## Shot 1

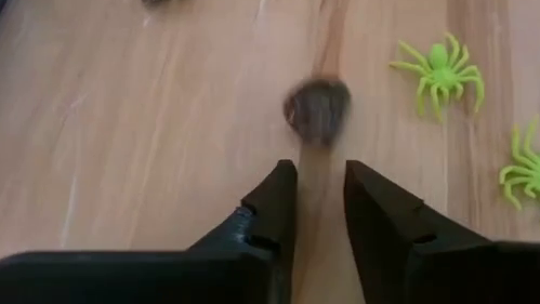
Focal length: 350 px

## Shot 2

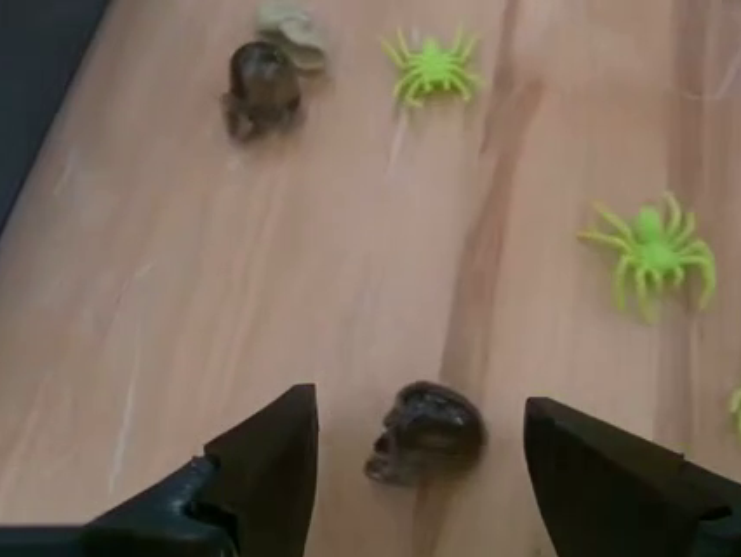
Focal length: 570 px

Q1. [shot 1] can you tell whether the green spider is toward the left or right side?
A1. right

